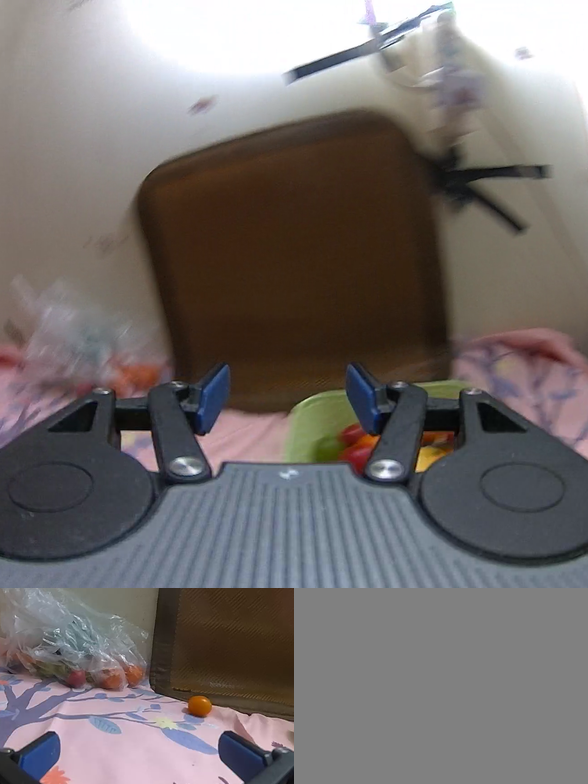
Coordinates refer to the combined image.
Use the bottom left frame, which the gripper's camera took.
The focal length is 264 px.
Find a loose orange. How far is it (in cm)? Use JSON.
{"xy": [199, 705], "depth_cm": 35.5}
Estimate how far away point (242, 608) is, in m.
0.427
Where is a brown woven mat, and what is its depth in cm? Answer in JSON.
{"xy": [246, 617], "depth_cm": 43.1}
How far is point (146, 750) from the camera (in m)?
0.248
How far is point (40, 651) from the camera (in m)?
0.348
